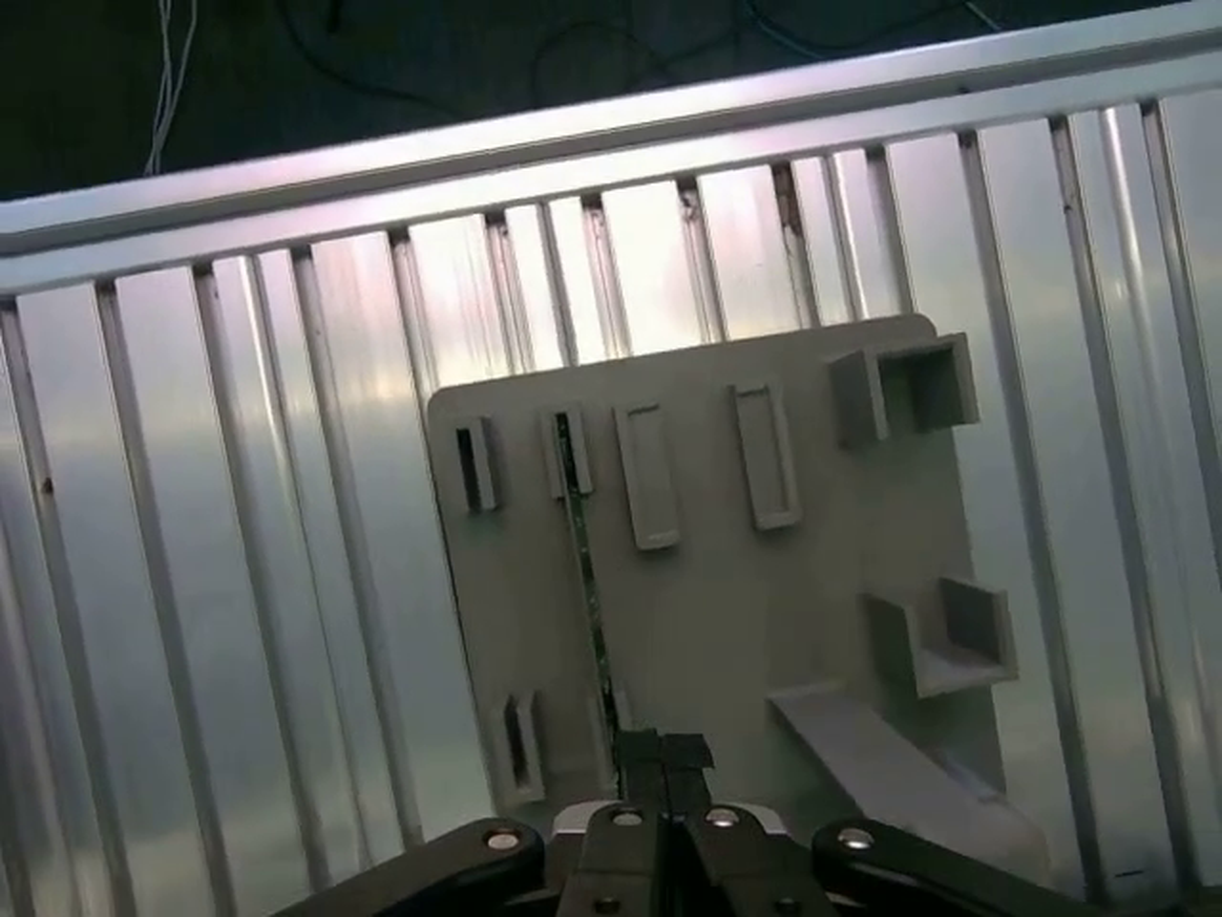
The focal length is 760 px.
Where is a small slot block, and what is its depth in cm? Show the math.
Pixel: (638, 421)
Edges: (637, 406), (659, 549)
Size in the image = sqrt((659 - 637)^2 + (549 - 406)^2) = 145 px
Actual size ≈ 5.6 cm
Distance from the camera = focal length * actual size / size in the image = 760 * 5.6 / 145 = 29.4 cm
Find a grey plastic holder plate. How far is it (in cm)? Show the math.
Pixel: (749, 535)
Edges: (462, 623), (966, 547)
Size in the image = sqrt((966 - 462)^2 + (623 - 547)^2) = 510 px
Actual size ≈ 20.5 cm
Distance from the camera = focal length * actual size / size in the image = 760 * 20.5 / 510 = 30.5 cm
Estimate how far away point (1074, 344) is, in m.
0.313
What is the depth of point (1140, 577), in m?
0.315
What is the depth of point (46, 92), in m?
1.149
